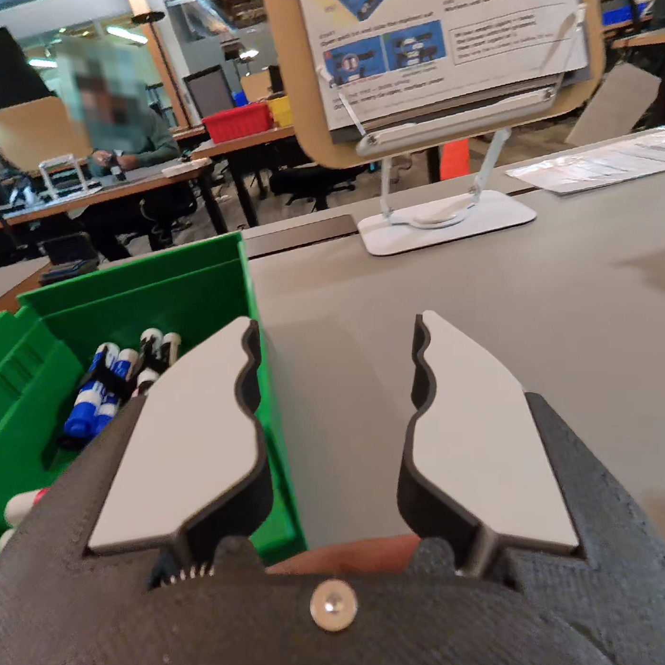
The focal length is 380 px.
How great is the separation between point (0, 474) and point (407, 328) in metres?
0.33

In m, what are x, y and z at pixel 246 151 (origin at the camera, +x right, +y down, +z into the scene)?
(-0.391, -0.826, 1.799)

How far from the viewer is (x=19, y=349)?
32.2cm

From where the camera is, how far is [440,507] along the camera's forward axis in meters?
0.07

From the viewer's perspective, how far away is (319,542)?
0.21m

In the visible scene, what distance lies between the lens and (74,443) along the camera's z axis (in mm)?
299

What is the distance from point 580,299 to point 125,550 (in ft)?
1.25

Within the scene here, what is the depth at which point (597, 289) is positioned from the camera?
0.34 metres

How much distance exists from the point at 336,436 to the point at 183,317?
21.6 cm

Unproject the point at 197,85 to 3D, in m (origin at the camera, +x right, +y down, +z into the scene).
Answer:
(-0.792, -1.455, 2.340)

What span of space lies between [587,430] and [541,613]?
0.729 ft

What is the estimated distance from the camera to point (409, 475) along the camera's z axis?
0.07 metres

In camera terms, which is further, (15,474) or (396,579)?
(15,474)

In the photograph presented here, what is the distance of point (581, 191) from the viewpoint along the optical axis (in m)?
0.54

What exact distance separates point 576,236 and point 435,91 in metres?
0.22

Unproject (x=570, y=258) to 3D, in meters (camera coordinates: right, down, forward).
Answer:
(0.250, -0.077, 0.398)

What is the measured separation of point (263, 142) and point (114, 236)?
43.95 inches

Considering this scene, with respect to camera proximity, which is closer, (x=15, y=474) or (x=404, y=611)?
(x=404, y=611)

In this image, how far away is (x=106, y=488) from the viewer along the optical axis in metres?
0.07

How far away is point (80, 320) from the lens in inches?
14.95
